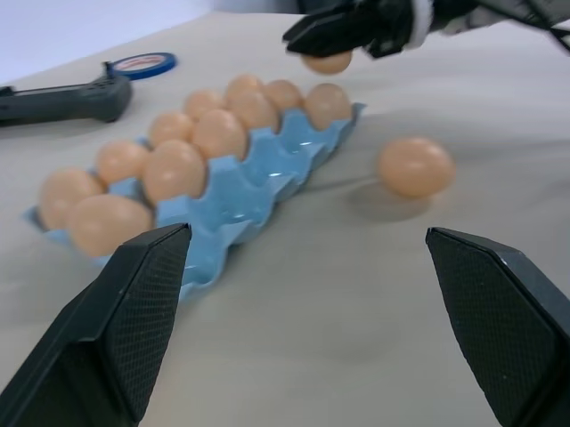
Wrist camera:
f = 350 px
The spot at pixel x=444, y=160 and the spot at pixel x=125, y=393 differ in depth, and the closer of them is the spot at pixel x=125, y=393.
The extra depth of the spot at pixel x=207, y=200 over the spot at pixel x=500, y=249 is 14.3 cm.
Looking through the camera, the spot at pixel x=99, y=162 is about 23.3 cm away.
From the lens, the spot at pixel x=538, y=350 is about 6.0 cm away.
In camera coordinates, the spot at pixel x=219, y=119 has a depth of 24.9 cm.
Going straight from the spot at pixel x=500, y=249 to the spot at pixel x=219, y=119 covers 21.0 cm.
